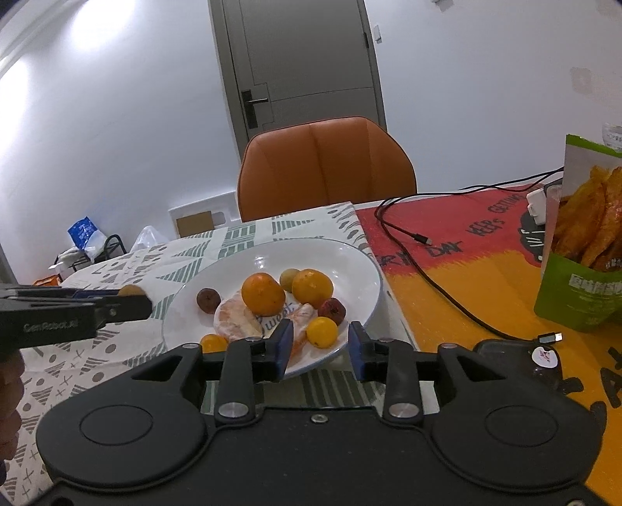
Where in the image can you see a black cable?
(408, 234)

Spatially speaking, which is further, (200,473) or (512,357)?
(512,357)

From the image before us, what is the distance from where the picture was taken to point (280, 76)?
1.425 meters

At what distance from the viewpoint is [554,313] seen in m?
0.198

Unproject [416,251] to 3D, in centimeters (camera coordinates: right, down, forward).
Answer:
(12.4, -0.8, 36.2)

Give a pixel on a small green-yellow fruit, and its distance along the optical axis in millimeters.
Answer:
(289,278), 294 millimeters

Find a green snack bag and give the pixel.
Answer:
(583,249)

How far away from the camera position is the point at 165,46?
1225 mm

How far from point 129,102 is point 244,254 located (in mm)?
1780

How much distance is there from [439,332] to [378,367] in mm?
170

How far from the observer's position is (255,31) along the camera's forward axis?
1.278m

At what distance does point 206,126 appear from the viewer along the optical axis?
1506mm

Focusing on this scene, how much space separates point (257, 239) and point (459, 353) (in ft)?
1.305

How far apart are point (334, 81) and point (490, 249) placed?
153.0 centimetres

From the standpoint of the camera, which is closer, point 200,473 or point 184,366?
point 200,473

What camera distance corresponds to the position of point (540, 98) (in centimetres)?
46.2

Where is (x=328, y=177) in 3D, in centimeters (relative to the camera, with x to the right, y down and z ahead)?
(2.3, -22.6, 80.2)

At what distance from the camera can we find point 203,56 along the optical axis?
130.4cm

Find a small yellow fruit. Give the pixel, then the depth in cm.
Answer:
(322, 331), 22.4 cm

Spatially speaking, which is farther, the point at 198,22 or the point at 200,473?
the point at 198,22

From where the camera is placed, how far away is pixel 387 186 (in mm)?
771
